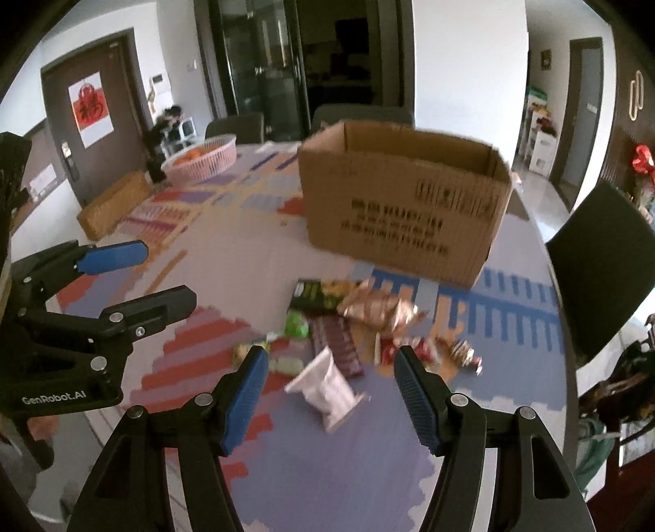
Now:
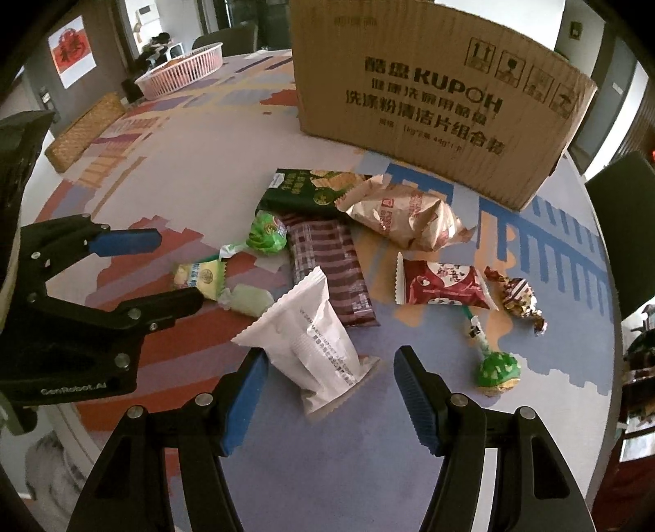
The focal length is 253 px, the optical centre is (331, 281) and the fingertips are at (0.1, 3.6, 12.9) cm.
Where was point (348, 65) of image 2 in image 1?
[341, 203]
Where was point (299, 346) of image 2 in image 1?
[320, 389]
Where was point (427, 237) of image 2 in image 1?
[390, 324]
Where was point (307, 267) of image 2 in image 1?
[322, 346]
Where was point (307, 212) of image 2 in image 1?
[320, 311]
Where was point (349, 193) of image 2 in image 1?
[345, 299]
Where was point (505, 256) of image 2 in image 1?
[455, 325]
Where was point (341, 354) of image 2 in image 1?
[343, 391]
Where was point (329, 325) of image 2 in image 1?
[335, 376]
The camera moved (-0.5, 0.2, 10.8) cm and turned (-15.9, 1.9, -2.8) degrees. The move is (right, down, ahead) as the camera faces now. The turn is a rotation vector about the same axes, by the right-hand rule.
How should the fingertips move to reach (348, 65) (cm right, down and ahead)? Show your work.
Same point in image 1: (341, 203)
Lens distortion: too large to triangulate
Depth by eye ≈ 14.2 cm
Right of the camera ≈ 1.3 cm
Down from the camera ≈ -16.8 cm
Offset = (right, down, depth) − fingertips = (1.3, -16.8, 14.2) − (0.1, 3.6, 12.9) = (1.2, -20.4, 1.3) cm
Between the fingers? no
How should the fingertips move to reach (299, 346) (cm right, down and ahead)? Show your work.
Same point in image 1: (320, 389)
Lens distortion: too large to triangulate
Depth by eye ≈ 10.3 cm
Right of the camera = (x − centre x) × depth ÷ focal length = (299 − 331) × 10.3 ÷ 253 = -1.3 cm
Down from the camera = (y − centre y) × depth ÷ focal length = (346 − 281) × 10.3 ÷ 253 = 2.6 cm
Offset = (right, down, depth) − fingertips = (-1.3, 2.6, 10.3) − (0.1, 3.6, 12.9) = (-1.4, -1.0, -2.6) cm
Between the fingers? maybe
